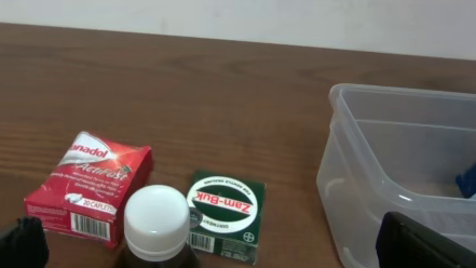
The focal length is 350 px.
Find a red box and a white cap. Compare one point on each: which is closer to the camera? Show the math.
Red box: at (77, 203), depth ≈ 25.4 cm
White cap: at (155, 212), depth ≈ 15.9 cm
Comparison: 15.9 < 25.4
Answer: white cap
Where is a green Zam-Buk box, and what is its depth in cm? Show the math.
Position in the image: (226, 198)
Edges: (216, 254), (233, 178)
Span in pixels = sqrt((233 - 216)^2 + (254 - 178)^2) = 78 px
Actual span ≈ 6.2 cm
Depth = focal length * actual span / span in pixels = 350 * 6.2 / 78 = 27.8 cm
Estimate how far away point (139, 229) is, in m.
0.151
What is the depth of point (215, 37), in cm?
60.9
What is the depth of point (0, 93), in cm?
42.5
